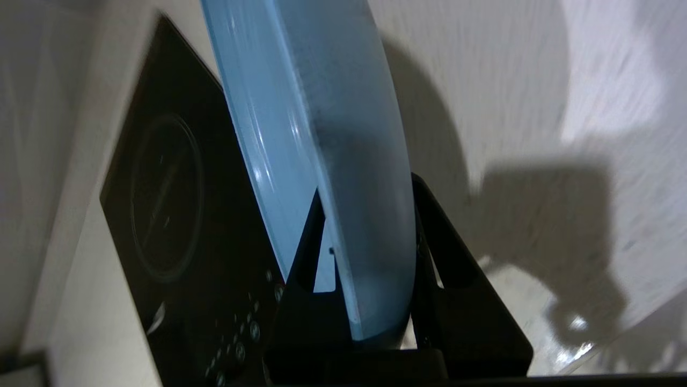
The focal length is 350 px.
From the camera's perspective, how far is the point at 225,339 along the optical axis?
363 millimetres

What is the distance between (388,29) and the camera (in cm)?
25.0

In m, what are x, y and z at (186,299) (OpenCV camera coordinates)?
(-0.186, 0.125, 0.427)

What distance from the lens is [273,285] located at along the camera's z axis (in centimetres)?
31.4

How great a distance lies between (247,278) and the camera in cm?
34.3

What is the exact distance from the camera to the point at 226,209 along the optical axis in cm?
37.7

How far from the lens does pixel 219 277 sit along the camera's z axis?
37.8 cm

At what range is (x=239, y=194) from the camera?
14.26 inches

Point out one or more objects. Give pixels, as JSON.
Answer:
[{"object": "black cooktop", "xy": [172, 214]}, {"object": "light-blue plate", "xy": [333, 107]}]

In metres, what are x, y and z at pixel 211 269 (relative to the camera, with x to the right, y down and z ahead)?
(-0.144, 0.080, 0.392)

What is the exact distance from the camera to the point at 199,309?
0.404 metres
